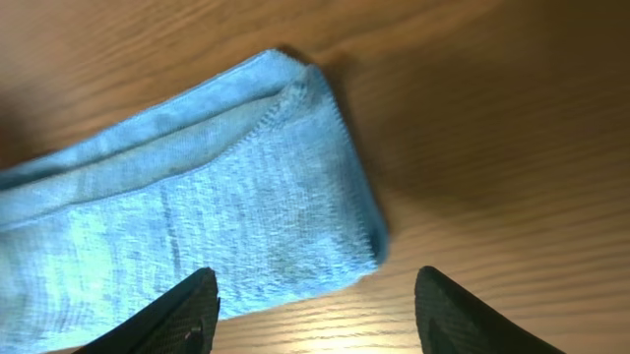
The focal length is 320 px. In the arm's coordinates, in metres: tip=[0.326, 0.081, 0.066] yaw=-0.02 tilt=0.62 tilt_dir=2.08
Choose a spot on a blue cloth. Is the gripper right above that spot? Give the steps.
Blue cloth: at (218, 185)
Spot straight below the gripper: (359, 257)
Error right in the image ~ -0.085 m
Error up in the image ~ 0.037 m
Image right, in the arm's axes = (cos(yaw), sin(yaw)) = (cos(-0.02), sin(-0.02)) = (1.000, -0.020)
Image up, in the arm's axes = (-sin(yaw), cos(yaw)) = (0.020, 1.000)
Move = error right * image right + error up * image up = -0.085 * (1.000, -0.020) + 0.037 * (0.020, 1.000) = (-0.084, 0.039) m
Goal = tip + move = (0.326, 0.081) + (-0.084, 0.039) = (0.242, 0.120) m
Distance to move = sqrt((-0.084)**2 + 0.039**2) = 0.093 m
Lined up (within 0.02 m)? 0.093 >= 0.02, so no
